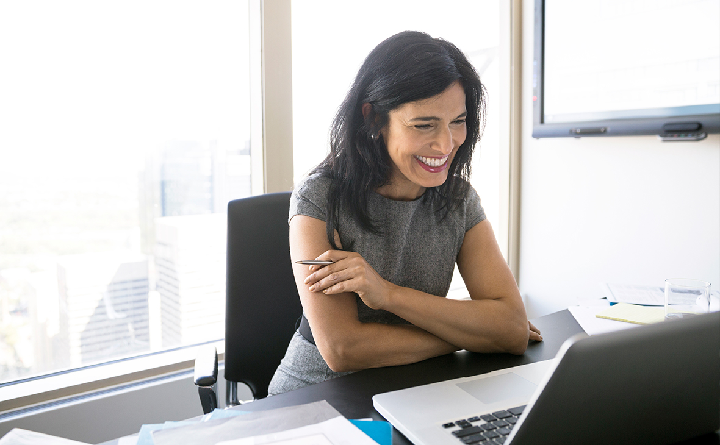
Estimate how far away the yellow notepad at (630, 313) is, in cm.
132.9
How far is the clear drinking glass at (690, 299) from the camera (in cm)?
123.6
